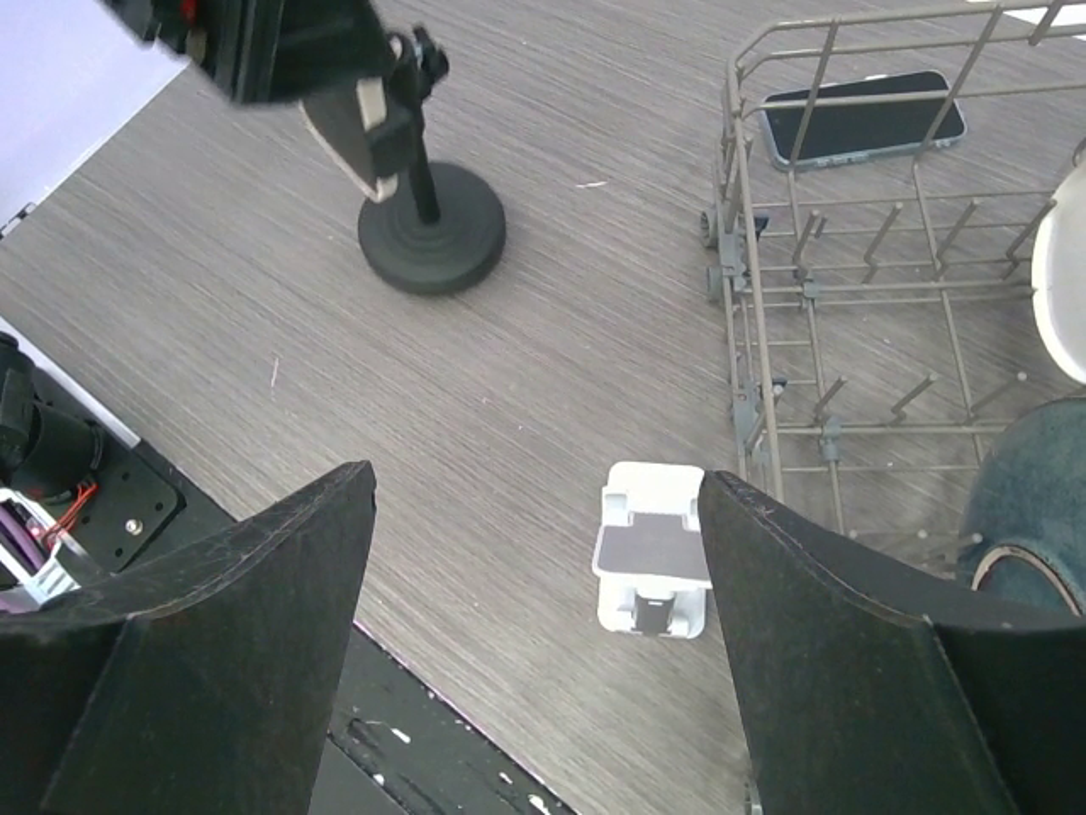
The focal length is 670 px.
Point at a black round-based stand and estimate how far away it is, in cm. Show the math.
Location: (435, 238)
Edges: (381, 277), (490, 187)
Apparent span = √((490 - 381)² + (277 - 187)²) = 141 px
Real span ≈ 11.2 cm
Distance = focal length × real span / apparent span = 670 × 11.2 / 141 = 53.2 cm
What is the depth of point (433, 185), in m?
0.481
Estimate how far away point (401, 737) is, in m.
0.409
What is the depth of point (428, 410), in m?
0.487
